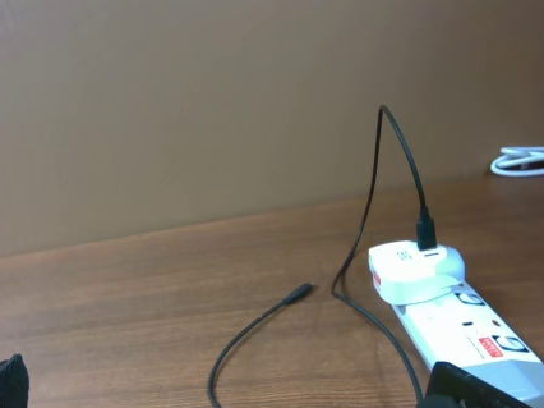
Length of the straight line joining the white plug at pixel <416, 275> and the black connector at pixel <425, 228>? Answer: around 41 mm
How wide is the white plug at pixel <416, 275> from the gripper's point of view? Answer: around 72 mm
